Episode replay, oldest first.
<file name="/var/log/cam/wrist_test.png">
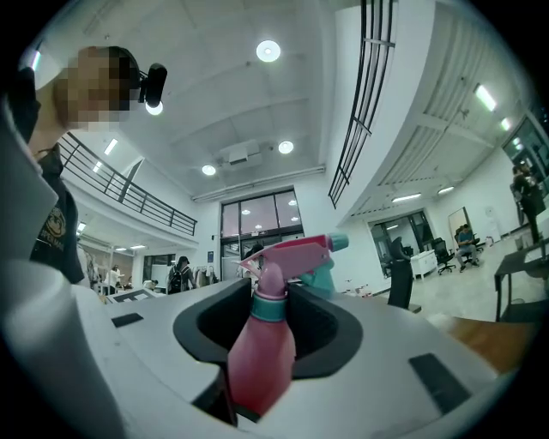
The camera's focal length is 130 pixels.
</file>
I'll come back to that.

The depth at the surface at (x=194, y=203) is 5.3 m.
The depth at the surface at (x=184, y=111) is 2.6 m.
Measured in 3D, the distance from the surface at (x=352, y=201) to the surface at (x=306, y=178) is 2.5 m.
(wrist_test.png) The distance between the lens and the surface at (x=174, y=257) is 4.5 m.
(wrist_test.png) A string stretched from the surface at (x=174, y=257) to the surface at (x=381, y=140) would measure 7.1 m.
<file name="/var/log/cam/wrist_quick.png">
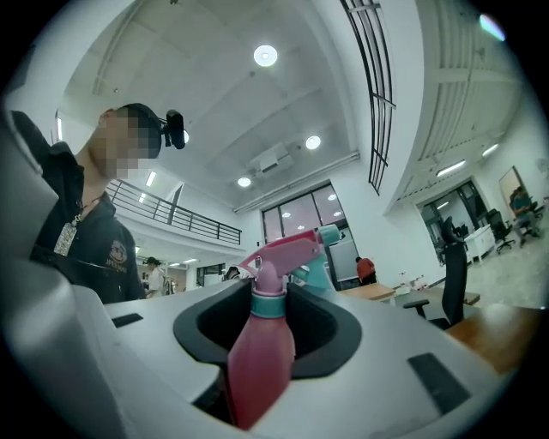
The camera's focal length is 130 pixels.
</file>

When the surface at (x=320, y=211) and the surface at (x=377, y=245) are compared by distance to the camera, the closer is the surface at (x=377, y=245).
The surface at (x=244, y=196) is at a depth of 5.8 m.
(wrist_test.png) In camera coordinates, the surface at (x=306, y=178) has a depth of 5.1 m.
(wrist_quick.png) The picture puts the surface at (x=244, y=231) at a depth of 5.8 m.
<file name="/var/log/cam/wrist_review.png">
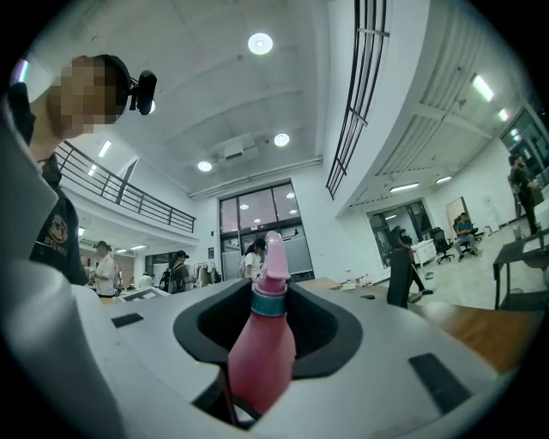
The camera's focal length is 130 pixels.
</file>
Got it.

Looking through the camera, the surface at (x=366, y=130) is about 1.8 m away.
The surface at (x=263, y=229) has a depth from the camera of 4.8 m.
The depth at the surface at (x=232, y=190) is 5.3 m.
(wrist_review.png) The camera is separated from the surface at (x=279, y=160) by 4.9 m.
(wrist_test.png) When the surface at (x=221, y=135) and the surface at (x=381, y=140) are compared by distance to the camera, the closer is the surface at (x=381, y=140).
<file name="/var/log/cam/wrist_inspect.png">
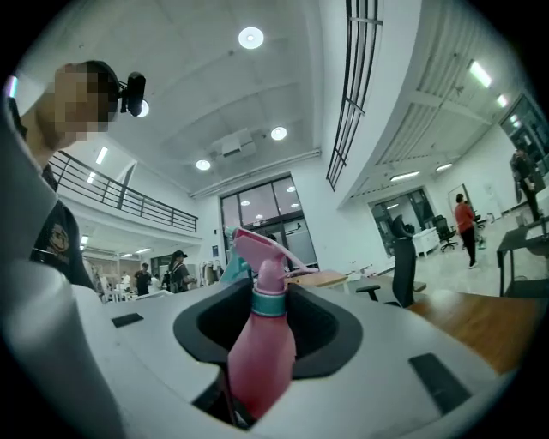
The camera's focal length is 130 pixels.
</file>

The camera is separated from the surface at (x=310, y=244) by 4.4 m.
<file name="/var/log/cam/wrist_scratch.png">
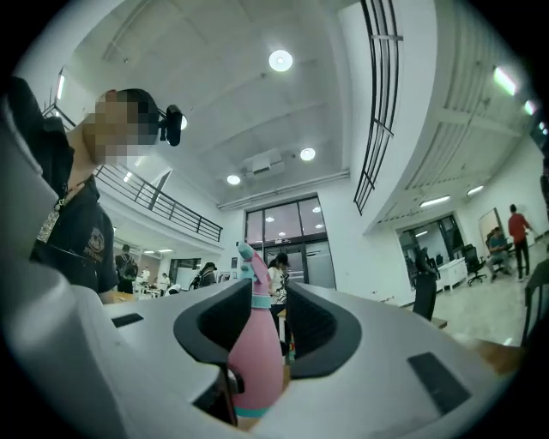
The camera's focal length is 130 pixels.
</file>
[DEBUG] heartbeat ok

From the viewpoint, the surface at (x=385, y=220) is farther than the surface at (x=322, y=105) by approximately 0.5 m.
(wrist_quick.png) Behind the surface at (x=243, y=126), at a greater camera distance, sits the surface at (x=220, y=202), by 2.3 m.
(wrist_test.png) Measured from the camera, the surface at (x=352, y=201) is 3.0 m away.
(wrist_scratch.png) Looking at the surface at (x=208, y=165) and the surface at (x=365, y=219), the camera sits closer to the surface at (x=365, y=219).
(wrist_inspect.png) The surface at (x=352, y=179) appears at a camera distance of 2.8 m.
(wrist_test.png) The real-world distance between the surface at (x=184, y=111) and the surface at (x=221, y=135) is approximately 1.3 m.
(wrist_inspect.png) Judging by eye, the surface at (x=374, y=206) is 3.9 m from the camera.
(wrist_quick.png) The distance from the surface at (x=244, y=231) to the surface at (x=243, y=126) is 4.2 m.
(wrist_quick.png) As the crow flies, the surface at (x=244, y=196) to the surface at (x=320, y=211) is 3.3 m.
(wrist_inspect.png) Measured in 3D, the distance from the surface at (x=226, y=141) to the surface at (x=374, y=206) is 5.6 m.
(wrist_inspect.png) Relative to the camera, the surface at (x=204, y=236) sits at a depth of 4.8 m.
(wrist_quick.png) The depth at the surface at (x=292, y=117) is 3.3 m.
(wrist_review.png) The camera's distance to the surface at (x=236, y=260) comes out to 4.5 m.
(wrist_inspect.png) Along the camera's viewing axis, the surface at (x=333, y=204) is 4.2 m out.
